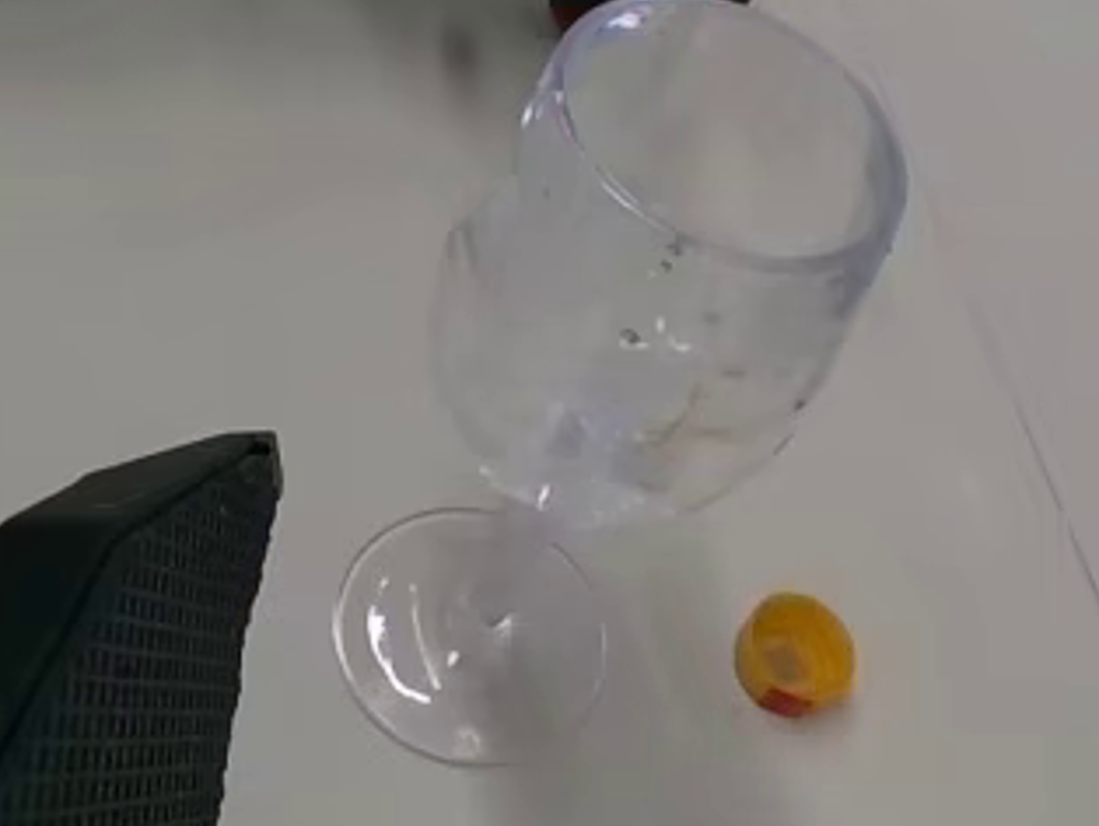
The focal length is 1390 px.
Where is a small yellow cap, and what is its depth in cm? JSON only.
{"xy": [792, 649], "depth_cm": 34.9}
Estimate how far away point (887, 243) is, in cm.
21.7
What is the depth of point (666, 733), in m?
0.336
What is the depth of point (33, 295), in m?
0.358
